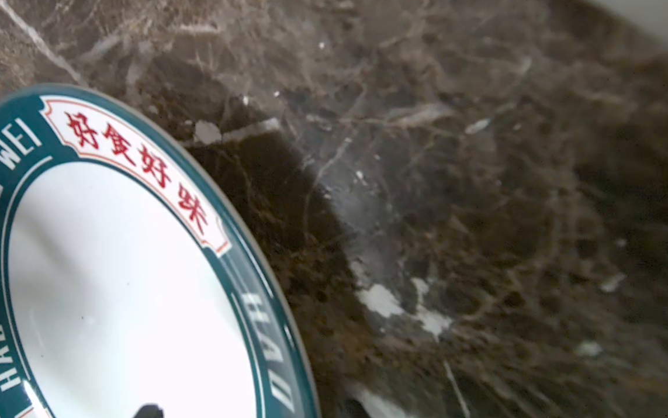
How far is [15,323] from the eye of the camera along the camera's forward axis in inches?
6.17

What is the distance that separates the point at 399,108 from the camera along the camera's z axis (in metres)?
0.09

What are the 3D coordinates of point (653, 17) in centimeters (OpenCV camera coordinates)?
(5.1, -3.0, 7.6)

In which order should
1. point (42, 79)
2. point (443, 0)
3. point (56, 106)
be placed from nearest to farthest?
point (443, 0), point (56, 106), point (42, 79)

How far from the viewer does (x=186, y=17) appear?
0.10m

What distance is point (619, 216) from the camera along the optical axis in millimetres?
84

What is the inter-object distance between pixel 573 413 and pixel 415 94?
0.231 ft

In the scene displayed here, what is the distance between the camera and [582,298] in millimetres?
89

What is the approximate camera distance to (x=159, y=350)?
129 millimetres

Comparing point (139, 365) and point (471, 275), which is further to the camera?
point (139, 365)

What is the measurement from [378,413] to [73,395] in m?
0.13

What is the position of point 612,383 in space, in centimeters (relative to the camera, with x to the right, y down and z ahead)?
(5.3, 3.2, 9.2)

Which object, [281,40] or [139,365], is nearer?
[281,40]

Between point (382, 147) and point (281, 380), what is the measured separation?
61 mm

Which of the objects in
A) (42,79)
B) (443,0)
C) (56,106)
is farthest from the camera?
(42,79)

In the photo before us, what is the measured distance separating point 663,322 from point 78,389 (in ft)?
0.62

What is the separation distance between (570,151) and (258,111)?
2.65 inches

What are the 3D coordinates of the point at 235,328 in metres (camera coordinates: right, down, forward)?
(-0.029, 0.032, 0.112)

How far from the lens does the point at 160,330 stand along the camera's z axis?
0.414ft

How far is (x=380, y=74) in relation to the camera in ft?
0.30

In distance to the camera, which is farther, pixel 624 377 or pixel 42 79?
pixel 42 79

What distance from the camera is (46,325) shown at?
152 millimetres
